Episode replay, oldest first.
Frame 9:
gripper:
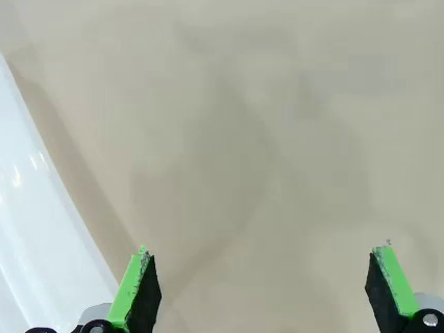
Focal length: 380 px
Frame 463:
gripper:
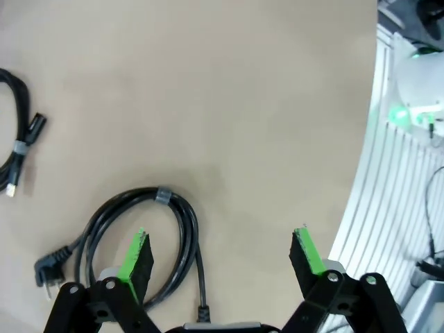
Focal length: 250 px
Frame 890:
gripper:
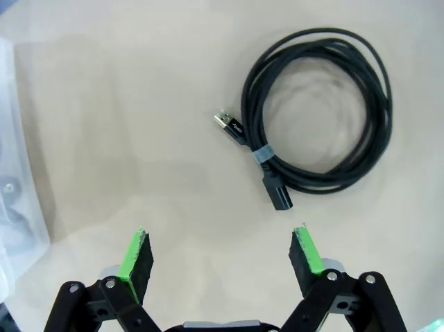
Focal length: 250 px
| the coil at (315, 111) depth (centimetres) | 20.6 |
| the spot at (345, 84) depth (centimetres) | 19.8 |
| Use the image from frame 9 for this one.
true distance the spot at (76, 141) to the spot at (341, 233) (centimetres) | 20.6 |
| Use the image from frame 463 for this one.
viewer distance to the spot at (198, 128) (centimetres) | 24.6 |
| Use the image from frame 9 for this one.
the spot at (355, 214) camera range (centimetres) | 23.0 |
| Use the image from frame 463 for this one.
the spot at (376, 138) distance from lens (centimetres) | 44.2 |
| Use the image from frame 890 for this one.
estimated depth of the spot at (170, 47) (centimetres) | 20.9 |
